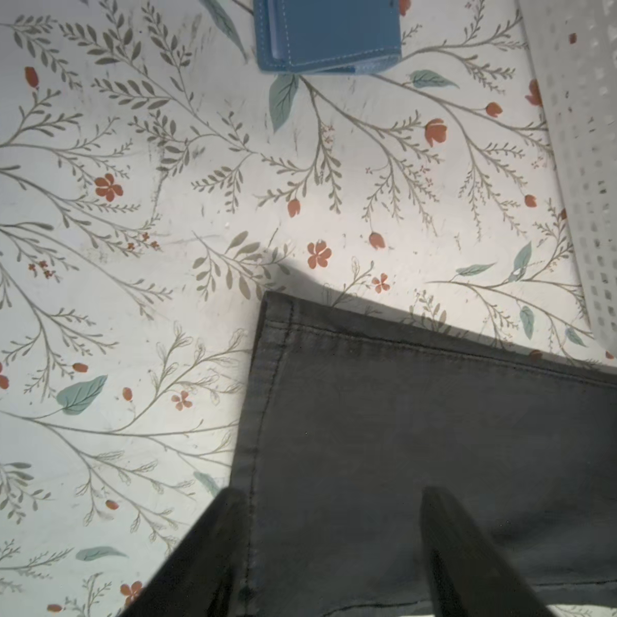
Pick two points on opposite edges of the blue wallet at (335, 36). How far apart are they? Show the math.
Real size ≈ 8.1 cm
Opposite edges: (256, 36), (400, 36)
Size in pixels = 400 − 256 = 144 px
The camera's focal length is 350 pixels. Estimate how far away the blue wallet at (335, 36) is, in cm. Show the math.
Distance = focal length × real size / size in pixels = 350 × 8.1 / 144 = 19.7 cm
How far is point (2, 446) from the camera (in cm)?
21.2
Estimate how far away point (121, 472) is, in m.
0.223
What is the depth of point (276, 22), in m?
0.190
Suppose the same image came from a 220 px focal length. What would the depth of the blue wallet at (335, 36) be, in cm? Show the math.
Distance = focal length × real size / size in pixels = 220 × 8.1 / 144 = 12.4 cm
